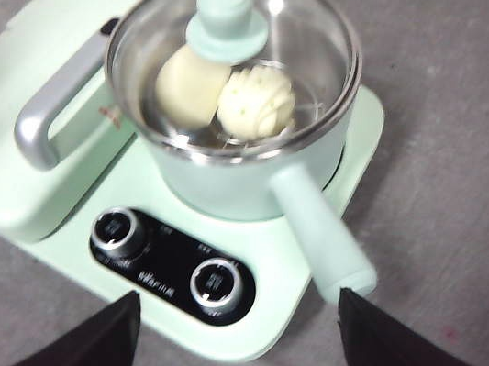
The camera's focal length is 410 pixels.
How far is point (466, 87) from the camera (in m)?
0.412
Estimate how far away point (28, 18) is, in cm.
39.7
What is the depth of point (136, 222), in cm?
29.4
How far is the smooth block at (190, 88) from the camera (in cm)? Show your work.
Physical span ≈ 4.7 cm
Edge pixels: (159, 73), (218, 102)
Span in pixels = √((218 - 159)² + (102 - 73)²) = 66 px
Depth = focal length · physical span / span in pixels = 410 · 4.7 / 66 = 29.2 cm
